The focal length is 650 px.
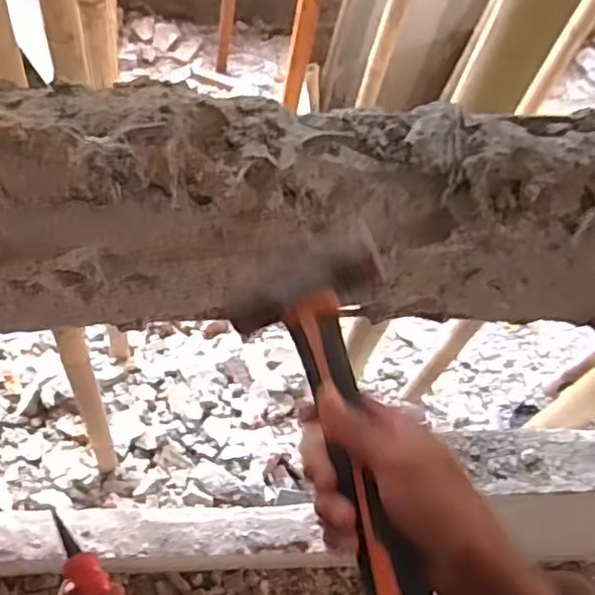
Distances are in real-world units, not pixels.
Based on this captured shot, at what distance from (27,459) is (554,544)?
168.8cm

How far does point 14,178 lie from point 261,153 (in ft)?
0.586

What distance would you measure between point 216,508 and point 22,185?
1546 mm

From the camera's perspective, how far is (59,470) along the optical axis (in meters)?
1.836

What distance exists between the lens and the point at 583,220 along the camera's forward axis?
22.80 inches

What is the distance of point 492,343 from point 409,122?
218.3 centimetres

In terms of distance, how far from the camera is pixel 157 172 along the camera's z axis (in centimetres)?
47.9

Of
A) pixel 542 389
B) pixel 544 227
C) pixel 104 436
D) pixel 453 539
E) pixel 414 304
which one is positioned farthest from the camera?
pixel 542 389

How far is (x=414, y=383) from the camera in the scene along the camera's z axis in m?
2.387

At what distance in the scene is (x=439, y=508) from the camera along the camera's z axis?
334 mm

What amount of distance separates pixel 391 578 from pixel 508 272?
1.202 feet

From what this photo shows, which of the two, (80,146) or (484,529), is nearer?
(484,529)

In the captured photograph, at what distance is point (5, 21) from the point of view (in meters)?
0.740

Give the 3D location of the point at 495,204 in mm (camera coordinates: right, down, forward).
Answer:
(149, -64, 556)

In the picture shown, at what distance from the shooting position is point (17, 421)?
195.6 centimetres

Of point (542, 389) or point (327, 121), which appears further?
point (542, 389)

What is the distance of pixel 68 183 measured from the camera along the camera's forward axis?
464 millimetres

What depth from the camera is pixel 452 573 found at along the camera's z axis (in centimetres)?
34.1

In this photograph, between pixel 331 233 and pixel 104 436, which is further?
pixel 104 436

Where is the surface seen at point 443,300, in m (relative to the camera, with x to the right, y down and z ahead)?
(0.138, 0.010, 0.669)

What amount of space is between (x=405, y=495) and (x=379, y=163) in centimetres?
28.3

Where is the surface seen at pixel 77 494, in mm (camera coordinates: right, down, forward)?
(-655, 585, 1789)

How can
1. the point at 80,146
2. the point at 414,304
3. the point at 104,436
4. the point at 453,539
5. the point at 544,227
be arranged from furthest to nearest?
1. the point at 104,436
2. the point at 414,304
3. the point at 544,227
4. the point at 80,146
5. the point at 453,539
